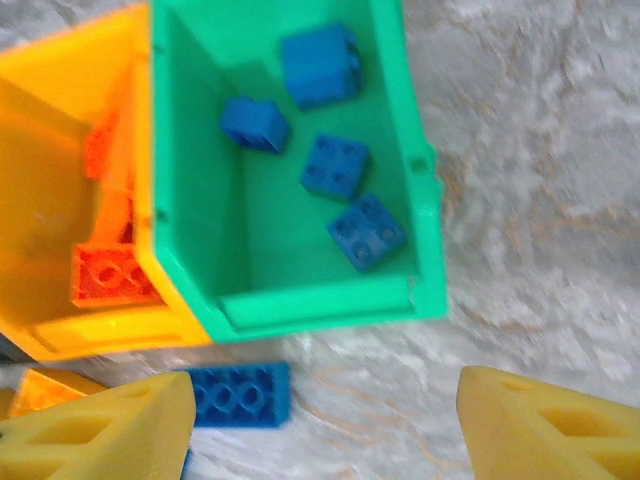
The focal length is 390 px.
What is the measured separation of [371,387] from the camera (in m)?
0.21

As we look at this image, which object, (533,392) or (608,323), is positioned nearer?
(533,392)

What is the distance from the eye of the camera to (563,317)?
19.2 cm

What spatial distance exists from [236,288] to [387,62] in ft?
0.45

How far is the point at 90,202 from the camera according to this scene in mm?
281

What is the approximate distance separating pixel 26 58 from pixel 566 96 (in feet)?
1.00

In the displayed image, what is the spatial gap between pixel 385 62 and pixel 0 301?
23.5cm

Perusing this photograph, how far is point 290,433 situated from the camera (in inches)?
8.56

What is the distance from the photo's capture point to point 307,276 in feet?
0.75

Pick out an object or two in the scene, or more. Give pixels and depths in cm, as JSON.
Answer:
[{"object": "green container", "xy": [426, 199], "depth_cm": 14.4}]

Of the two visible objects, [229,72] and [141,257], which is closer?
[141,257]

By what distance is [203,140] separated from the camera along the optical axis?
0.684 feet

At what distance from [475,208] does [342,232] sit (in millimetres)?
75

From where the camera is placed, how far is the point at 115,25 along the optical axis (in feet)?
0.68

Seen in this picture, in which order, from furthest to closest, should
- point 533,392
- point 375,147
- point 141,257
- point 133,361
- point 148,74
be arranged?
1. point 133,361
2. point 375,147
3. point 148,74
4. point 141,257
5. point 533,392

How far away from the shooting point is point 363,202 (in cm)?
20.6

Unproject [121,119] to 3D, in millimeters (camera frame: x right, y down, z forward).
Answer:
(-114, -69, 221)

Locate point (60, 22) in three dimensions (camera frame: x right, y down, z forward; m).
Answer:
(-0.230, -0.192, 0.341)
